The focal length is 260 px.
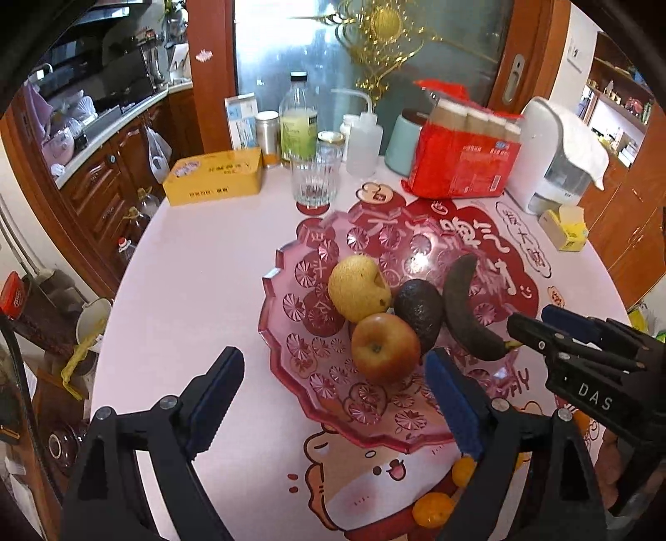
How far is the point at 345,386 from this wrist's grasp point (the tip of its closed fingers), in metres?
0.11

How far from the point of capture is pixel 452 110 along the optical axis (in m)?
0.32

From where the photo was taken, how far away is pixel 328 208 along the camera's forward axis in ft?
1.36

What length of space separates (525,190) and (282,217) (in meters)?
0.56

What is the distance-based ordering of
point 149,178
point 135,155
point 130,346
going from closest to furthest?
point 130,346
point 135,155
point 149,178

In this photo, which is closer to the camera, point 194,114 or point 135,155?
point 135,155

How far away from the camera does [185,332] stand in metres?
0.27

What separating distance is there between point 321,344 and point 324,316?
3.7cm

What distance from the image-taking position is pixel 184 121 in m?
1.38

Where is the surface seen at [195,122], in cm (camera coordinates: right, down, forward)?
(-99.6, -117.0, 140.5)

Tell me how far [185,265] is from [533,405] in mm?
525

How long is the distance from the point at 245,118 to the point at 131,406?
0.53 m

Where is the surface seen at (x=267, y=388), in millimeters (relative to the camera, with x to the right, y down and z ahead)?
(-66, 109, 244)

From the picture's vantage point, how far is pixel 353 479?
0.638 ft

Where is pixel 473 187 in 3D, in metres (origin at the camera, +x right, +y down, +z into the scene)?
(0.295, -0.197, 0.447)

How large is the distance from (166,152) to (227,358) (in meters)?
1.78

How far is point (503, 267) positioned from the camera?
371mm

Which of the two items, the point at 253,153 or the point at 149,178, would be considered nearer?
the point at 253,153

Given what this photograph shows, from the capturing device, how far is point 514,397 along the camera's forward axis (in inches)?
9.58

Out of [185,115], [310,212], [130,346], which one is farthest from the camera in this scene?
[185,115]

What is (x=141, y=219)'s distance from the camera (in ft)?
3.53

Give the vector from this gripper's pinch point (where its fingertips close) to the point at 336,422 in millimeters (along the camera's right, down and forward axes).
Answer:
(4, 69, 40)

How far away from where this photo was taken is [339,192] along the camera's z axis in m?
0.44

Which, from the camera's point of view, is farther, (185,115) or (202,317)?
(185,115)

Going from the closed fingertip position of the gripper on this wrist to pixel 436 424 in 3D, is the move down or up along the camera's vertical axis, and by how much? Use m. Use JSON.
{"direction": "down", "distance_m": 0.084}

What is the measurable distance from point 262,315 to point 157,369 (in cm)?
16.3

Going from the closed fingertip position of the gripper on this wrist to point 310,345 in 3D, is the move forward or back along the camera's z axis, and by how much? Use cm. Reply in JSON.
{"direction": "forward", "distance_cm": 11.2}
